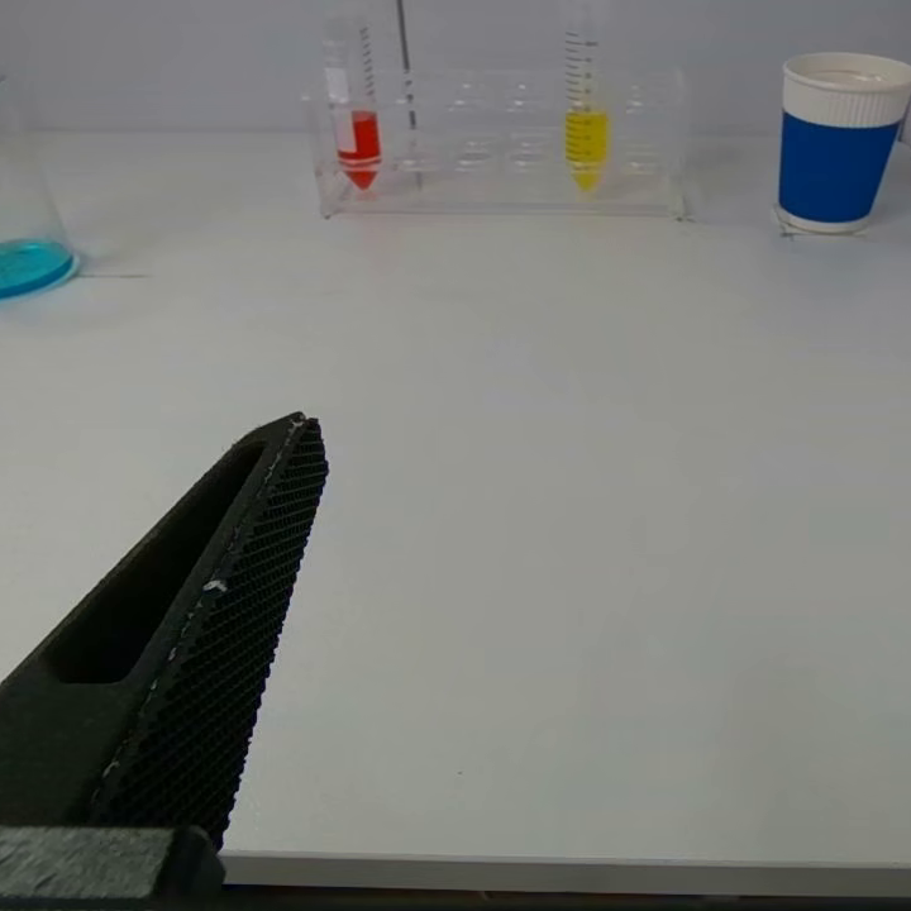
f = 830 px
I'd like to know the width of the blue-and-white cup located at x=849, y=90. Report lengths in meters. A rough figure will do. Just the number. 0.06
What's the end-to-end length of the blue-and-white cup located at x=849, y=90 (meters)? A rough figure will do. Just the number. 0.11
